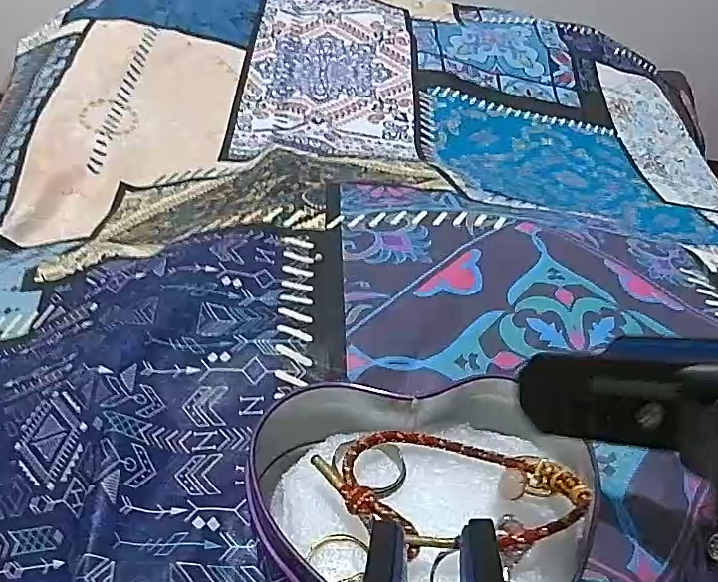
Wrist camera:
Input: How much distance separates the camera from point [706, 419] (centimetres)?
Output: 7.6 cm.
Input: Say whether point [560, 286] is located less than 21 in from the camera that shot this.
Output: Yes.
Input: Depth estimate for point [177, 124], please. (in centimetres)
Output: 50.8 cm.
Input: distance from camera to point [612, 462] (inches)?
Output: 8.0 in.
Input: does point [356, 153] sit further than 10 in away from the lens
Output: Yes.
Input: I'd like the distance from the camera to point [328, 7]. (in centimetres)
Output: 66.6 cm.
